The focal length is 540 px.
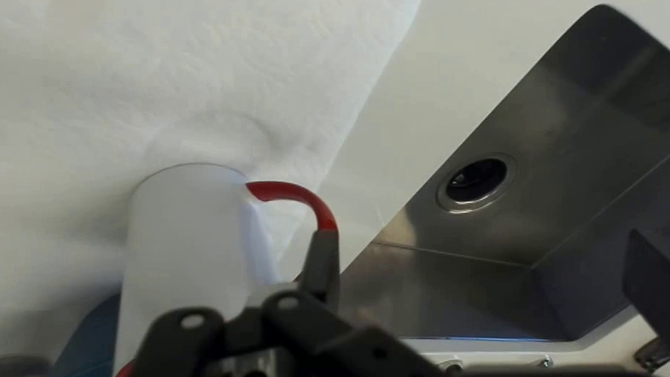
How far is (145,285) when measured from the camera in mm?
251

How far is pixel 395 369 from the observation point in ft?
0.286

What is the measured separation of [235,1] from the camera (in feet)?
0.781

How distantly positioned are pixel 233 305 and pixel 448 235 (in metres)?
0.550

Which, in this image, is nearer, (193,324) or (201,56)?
(193,324)

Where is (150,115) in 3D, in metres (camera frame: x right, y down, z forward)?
(-0.090, -0.036, 0.274)

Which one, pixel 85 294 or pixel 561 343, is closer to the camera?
pixel 85 294

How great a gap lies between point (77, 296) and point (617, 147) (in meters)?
0.645

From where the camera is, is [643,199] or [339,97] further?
[643,199]

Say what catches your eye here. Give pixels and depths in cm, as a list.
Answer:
- mug (188, 240): 26.4 cm

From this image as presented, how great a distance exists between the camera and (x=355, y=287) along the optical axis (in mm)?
656

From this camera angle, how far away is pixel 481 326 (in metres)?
0.713

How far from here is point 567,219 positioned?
80.1 cm

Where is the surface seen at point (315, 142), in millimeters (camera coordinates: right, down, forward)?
(-11, -27, 316)

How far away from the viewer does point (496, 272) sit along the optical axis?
0.830 metres

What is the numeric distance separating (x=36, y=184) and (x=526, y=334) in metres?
0.661

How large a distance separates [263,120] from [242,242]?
2.65 inches

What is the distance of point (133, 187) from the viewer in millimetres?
309
